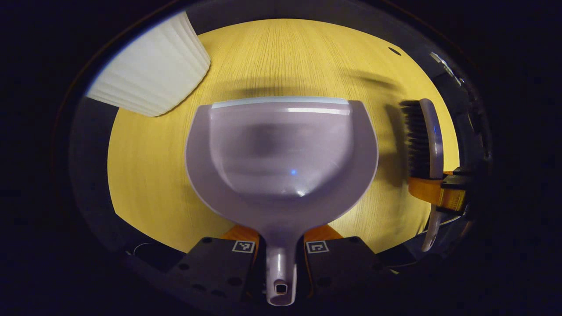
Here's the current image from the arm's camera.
> Can you tell me whether the bench at [308, 57] or the surface at [296, 190] is closer to the camera?
the surface at [296, 190]
> I need to know which of the dustpan at [281, 153] and the surface at [273, 70] is farther from the camera.
the surface at [273, 70]
> Along the viewing direction, how far away is the surface at [252, 67] in mm?
roughly 181mm
> I'm trying to figure out if the surface at [321, 251] or the surface at [301, 181] is closer to the camera. Which?
the surface at [321, 251]
> The surface at [271, 193] is how far from the camera in mm?
roughly 148mm
> Estimate the camera's range to the surface at [233, 185]. Give it in mm.
roughly 149mm
